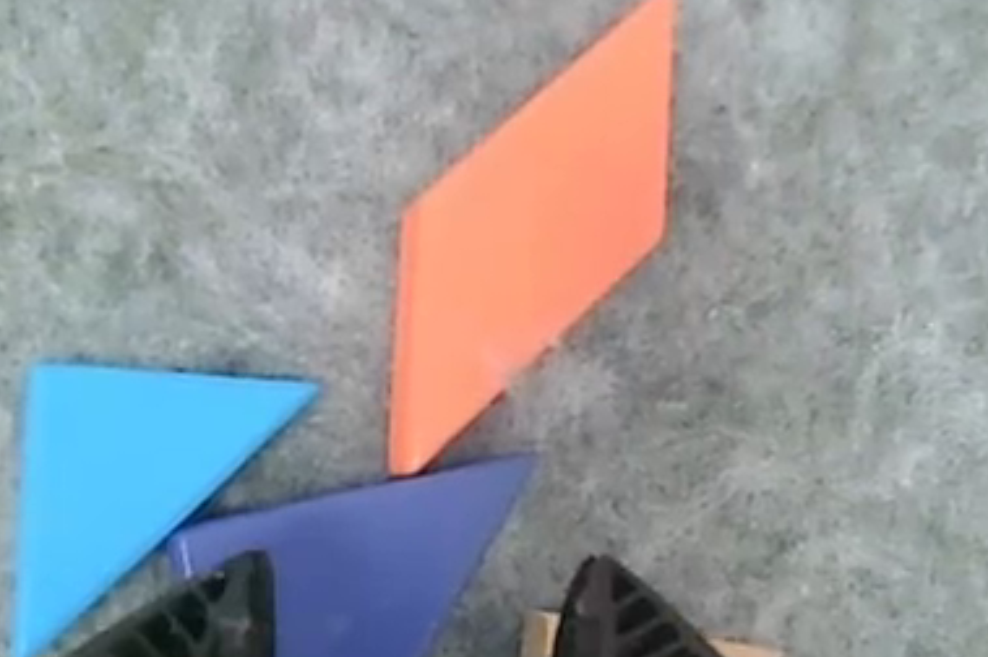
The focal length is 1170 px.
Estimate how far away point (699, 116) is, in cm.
16.9
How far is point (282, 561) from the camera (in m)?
0.141
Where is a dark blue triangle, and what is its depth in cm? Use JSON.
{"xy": [340, 611], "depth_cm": 14.3}
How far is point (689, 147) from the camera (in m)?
0.168
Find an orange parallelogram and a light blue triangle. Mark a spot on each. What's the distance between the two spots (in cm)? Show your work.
Orange parallelogram: pixel (530, 233), depth ~ 15.4 cm
Light blue triangle: pixel (105, 494), depth ~ 13.7 cm
Gap across the image ~ 6.2 cm
Depth gap = 15.4 - 13.7 = 1.7 cm
Straight-line distance = sqrt(gap across the image**2 + depth gap**2) = sqrt(6.2**2 + 1.7**2) = 6.4 cm
